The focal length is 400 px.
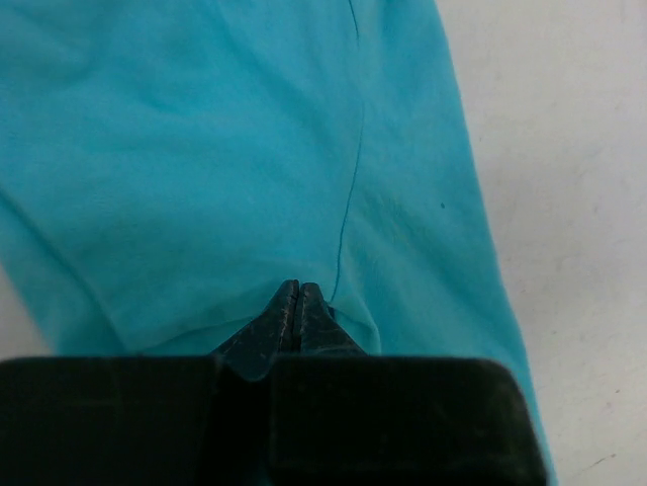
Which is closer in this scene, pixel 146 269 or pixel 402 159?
pixel 146 269

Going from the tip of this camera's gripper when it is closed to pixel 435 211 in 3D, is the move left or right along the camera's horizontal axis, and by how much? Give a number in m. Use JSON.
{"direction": "right", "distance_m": 0.068}

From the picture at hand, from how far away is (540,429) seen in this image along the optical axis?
23.8cm

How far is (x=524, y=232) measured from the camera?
0.768ft

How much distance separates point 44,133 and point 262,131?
86 millimetres

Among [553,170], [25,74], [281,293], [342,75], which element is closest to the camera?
[281,293]

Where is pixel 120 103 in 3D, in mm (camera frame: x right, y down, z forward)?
(-80, -59, 162)

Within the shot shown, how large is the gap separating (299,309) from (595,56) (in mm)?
277

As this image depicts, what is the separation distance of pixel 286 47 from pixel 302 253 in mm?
95

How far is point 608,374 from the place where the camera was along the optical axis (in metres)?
0.259

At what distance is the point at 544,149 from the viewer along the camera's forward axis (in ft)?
0.789

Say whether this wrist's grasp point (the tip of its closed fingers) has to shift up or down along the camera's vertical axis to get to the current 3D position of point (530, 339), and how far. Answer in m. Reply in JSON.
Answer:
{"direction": "down", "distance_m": 0.039}

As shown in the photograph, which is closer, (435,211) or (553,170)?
(435,211)

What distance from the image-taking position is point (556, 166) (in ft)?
0.801

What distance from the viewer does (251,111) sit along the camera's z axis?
17.9 cm

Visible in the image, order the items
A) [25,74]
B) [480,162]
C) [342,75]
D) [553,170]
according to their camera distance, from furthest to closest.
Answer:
1. [553,170]
2. [480,162]
3. [342,75]
4. [25,74]

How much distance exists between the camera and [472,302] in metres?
0.217

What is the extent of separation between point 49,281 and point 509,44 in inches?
10.49

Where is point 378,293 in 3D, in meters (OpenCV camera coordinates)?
(0.031, 0.023, 0.196)

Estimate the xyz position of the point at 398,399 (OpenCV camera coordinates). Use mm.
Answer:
(7, 12, 32)

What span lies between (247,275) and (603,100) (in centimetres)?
26.0

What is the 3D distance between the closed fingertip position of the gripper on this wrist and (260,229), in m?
0.041

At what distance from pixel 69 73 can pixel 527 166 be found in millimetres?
239

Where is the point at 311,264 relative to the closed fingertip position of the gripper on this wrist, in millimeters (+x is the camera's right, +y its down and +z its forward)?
(3, -9, 34)

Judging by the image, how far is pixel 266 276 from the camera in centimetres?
17.5

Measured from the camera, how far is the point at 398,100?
20.3cm

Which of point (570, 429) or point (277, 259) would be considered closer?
point (277, 259)
